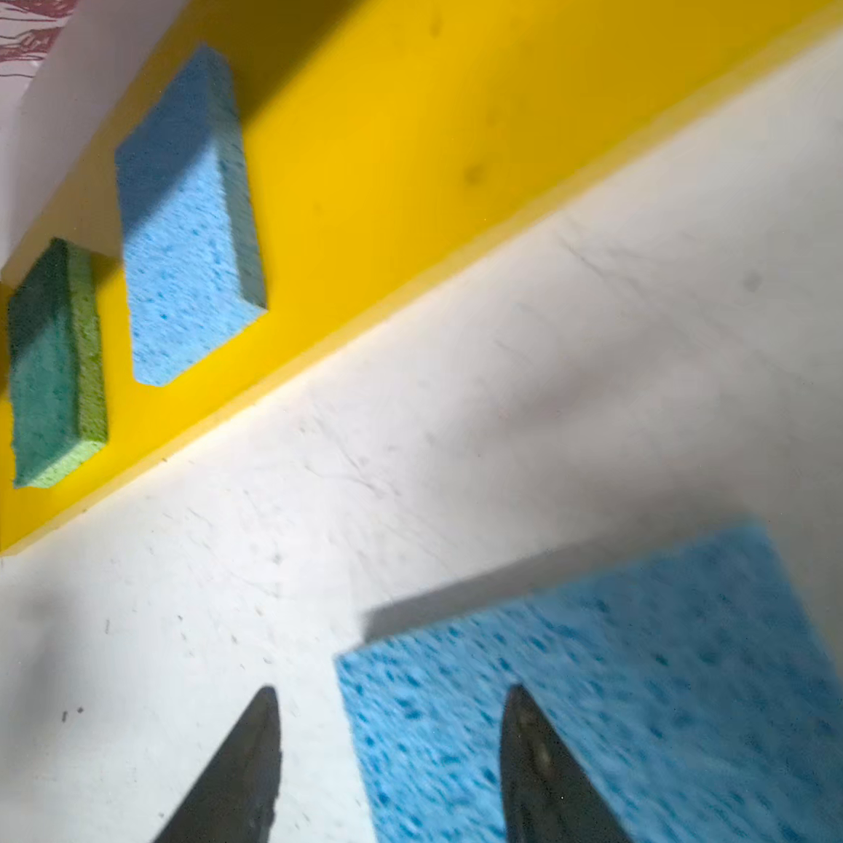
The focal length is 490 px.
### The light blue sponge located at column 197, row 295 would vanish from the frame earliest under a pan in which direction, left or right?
right

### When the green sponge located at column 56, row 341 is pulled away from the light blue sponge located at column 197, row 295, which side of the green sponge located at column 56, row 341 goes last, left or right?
right

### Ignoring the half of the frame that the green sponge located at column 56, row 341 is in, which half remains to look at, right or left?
right

